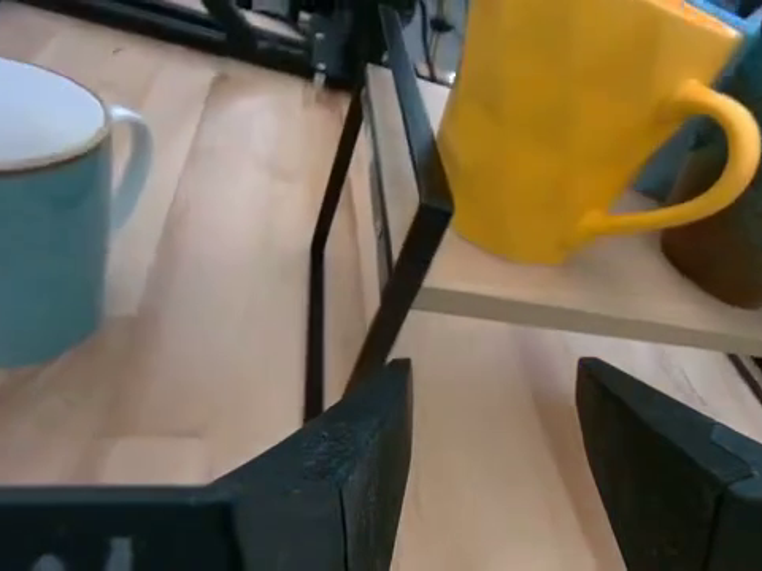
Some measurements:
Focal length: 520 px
Which way should a virtual pan shift the view, left or right, so that the mug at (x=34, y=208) drifts toward the centre? Left.
Sideways bump of the mug with the gripper: leading edge is right or left, camera view? Left.
